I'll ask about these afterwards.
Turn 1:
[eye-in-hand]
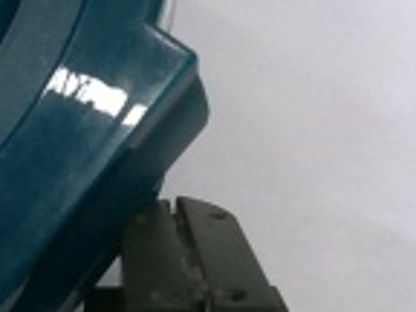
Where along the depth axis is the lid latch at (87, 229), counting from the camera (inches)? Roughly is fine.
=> 3
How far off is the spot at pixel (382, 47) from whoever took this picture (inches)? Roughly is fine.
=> 6
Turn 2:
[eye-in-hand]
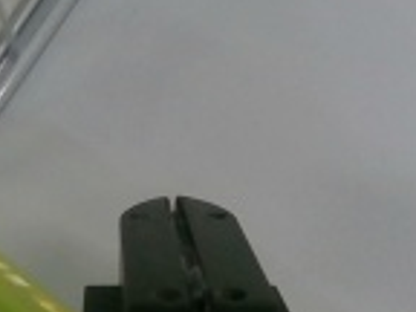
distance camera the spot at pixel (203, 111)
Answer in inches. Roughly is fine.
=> 6
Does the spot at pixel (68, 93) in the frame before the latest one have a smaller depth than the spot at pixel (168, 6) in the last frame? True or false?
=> true
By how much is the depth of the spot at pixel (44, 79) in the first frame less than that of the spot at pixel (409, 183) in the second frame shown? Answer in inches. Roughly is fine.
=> 3
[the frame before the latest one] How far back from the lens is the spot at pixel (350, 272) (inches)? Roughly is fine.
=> 6
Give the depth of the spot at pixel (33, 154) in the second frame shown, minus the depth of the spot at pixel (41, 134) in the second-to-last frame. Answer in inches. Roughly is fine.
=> 3
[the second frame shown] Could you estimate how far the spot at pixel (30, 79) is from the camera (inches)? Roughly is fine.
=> 6
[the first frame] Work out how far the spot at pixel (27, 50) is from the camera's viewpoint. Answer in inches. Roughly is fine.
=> 3
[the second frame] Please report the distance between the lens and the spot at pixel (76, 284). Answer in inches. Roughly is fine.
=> 6
